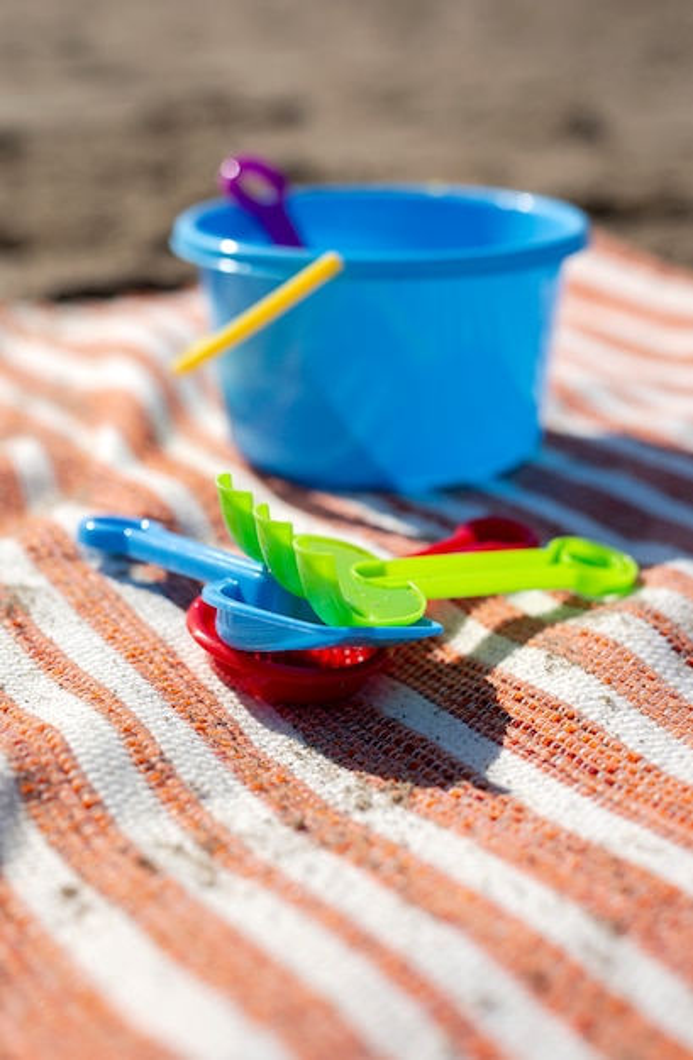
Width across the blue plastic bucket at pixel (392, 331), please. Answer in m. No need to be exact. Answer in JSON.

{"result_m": 0.18}

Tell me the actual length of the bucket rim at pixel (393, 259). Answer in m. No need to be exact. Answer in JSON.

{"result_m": 0.22}

